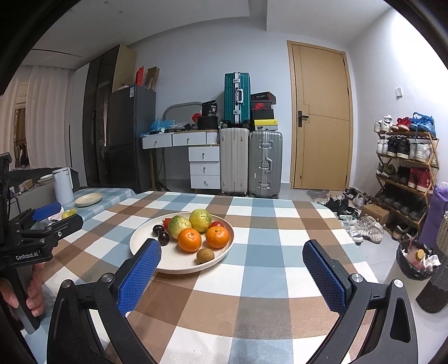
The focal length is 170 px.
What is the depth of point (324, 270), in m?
0.074
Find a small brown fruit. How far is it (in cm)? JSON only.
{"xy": [206, 254], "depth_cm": 24.9}
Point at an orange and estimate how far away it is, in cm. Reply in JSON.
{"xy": [189, 239], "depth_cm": 27.2}
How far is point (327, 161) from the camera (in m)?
2.104
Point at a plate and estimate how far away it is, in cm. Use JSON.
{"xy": [176, 261], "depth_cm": 26.0}
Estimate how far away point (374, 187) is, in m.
1.550
